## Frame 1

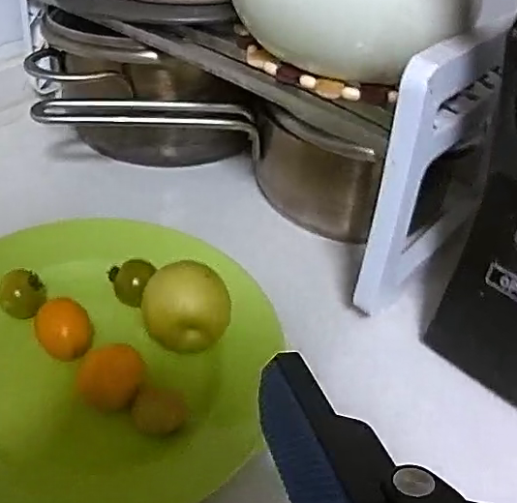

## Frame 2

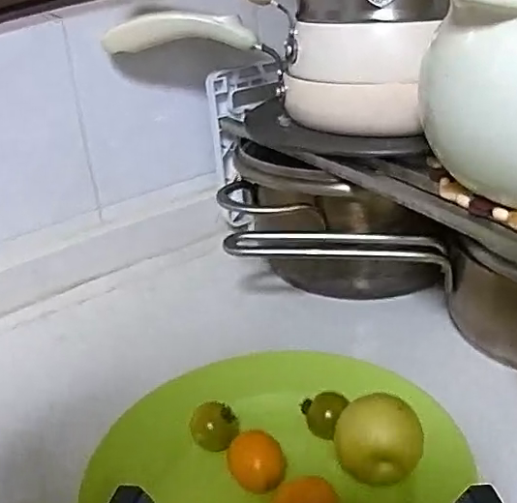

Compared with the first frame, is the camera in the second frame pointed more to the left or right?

left

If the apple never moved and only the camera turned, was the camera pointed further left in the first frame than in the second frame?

no

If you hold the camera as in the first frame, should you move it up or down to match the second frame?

up

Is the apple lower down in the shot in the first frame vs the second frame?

no

